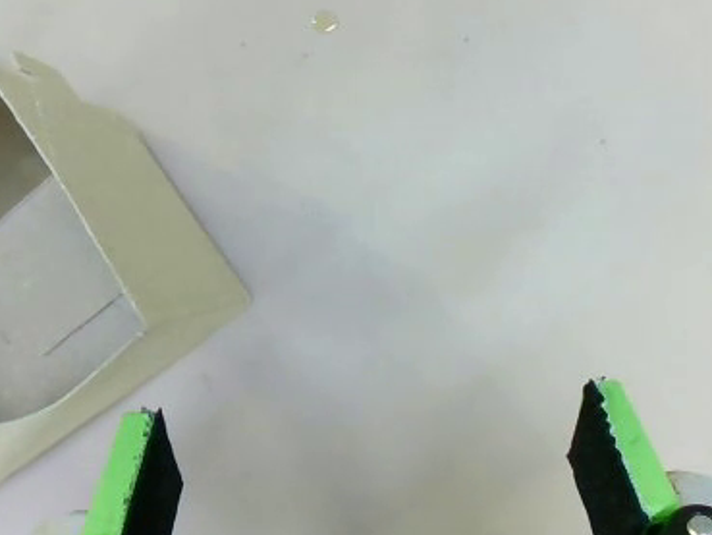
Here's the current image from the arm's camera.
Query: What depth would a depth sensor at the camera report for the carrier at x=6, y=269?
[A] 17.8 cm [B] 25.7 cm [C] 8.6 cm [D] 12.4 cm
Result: B
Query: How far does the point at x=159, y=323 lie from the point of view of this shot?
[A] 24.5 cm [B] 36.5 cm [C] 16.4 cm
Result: C
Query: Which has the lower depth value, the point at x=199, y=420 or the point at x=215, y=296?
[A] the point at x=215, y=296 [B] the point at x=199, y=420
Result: A
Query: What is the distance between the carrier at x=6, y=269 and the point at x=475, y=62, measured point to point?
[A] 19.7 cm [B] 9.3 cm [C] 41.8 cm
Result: A
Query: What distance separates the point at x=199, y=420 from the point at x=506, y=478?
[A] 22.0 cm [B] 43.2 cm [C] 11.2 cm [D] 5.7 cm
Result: C
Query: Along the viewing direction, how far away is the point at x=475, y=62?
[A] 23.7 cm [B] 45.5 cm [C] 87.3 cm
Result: A
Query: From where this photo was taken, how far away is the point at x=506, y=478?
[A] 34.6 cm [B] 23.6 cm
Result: B
